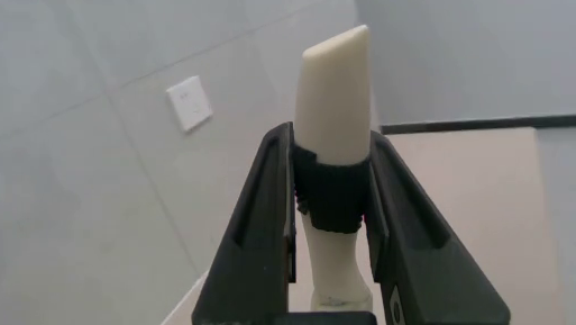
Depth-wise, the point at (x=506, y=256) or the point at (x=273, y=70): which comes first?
point at (x=506, y=256)
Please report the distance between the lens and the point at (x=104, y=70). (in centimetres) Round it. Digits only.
60
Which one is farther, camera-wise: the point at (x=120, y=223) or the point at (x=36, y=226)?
point at (x=120, y=223)
